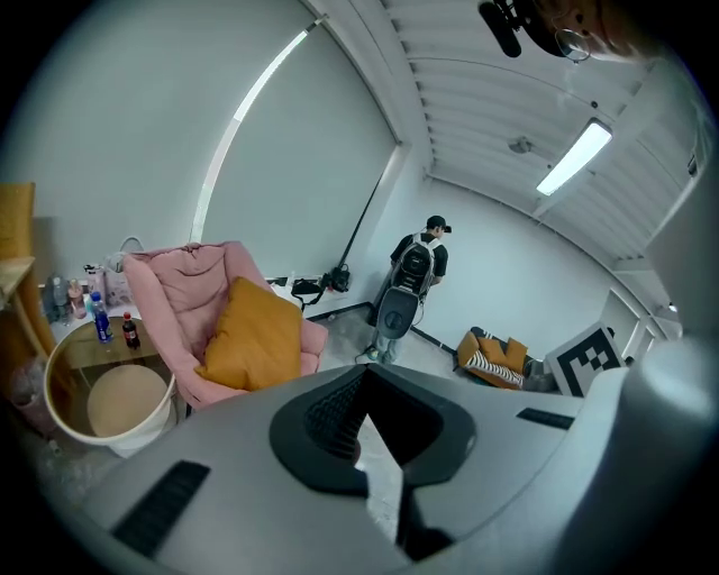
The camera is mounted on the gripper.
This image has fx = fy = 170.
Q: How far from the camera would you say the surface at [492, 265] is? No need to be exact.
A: Close to 2.3 m.
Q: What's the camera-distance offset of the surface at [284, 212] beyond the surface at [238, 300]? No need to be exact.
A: Just about 0.6 m.
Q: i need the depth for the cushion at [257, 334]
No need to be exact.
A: About 0.5 m.
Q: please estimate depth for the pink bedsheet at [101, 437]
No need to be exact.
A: The camera can't see the pink bedsheet from here.
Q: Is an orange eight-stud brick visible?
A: no
